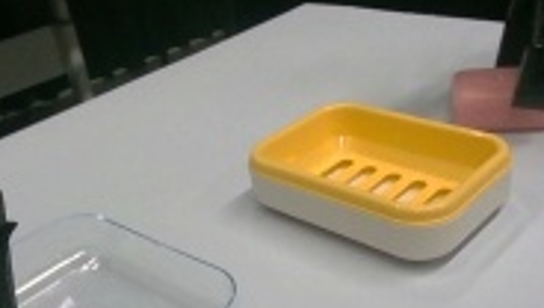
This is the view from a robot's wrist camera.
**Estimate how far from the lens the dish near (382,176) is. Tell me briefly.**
I'd say 38.1 centimetres.

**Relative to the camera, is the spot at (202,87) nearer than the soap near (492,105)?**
No

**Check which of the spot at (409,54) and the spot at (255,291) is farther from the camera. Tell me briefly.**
The spot at (409,54) is further away.

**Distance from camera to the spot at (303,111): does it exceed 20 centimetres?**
Yes

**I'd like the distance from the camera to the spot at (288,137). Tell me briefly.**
Looks like 39.1 centimetres.

